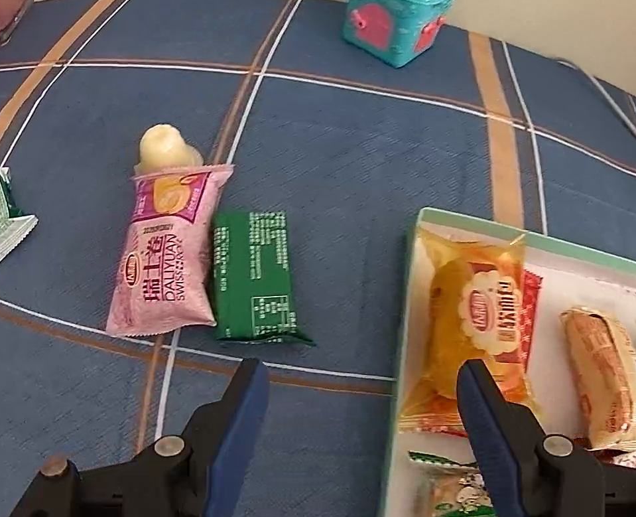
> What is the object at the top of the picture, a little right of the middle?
It's a teal plastic object with pink details, possibly a small toy or container.
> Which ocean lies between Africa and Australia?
The Indian Ocean
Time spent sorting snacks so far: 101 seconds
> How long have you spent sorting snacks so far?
I've spent 101 seconds sorting snacks so far.
> In this image, is point column 601, row 12 over 200 mm away from the camera? Return a boolean.
True
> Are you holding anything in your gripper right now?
No, my gripper's jaws are open and I'm not holding anything.
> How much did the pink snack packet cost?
I can't tell its price from the photo.
> More than 500 mm between the camera and the spot located at column 165, row 150? Return a boolean.
False
